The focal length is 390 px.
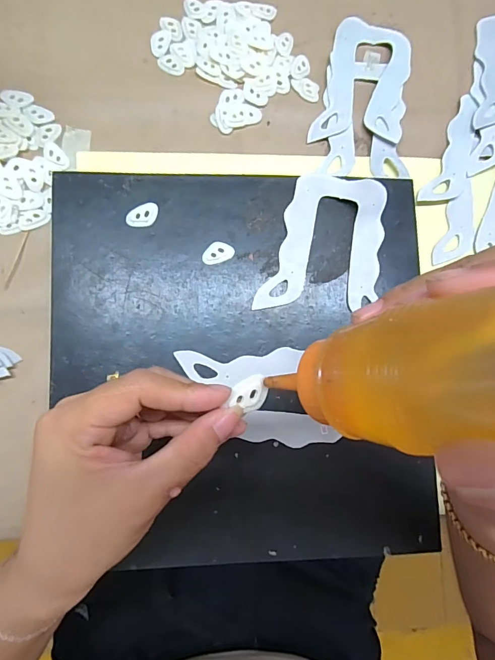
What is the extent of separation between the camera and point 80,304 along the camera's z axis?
0.983 feet

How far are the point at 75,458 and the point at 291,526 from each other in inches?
7.84

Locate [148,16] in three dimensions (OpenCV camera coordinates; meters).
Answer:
(-0.090, -0.285, 0.352)

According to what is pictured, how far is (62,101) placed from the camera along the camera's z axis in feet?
1.12

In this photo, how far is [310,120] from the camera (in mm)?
351

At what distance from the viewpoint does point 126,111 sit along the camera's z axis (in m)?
0.34

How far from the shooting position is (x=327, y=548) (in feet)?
0.98

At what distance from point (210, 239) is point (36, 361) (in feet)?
0.58

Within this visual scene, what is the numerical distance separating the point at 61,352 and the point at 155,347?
71mm

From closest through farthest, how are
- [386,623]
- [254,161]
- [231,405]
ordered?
[231,405] < [254,161] < [386,623]

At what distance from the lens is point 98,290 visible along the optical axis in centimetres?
30.3

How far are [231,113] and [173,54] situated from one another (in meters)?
0.08

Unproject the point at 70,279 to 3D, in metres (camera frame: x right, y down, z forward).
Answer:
(-0.139, -0.039, 0.302)

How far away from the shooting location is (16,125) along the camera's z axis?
1.077 ft

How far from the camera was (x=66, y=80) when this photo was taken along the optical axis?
1.124ft

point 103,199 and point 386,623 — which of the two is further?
point 386,623

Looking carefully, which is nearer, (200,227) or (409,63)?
(200,227)

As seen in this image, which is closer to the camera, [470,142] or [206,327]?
[206,327]

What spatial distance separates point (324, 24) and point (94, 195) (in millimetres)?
271

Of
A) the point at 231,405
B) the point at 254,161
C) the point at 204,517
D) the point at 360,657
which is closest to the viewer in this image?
the point at 231,405

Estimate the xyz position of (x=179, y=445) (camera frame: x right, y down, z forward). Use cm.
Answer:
(-3.1, 5.2, 17.4)

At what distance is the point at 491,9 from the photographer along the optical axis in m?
0.38

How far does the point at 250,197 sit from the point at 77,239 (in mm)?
142
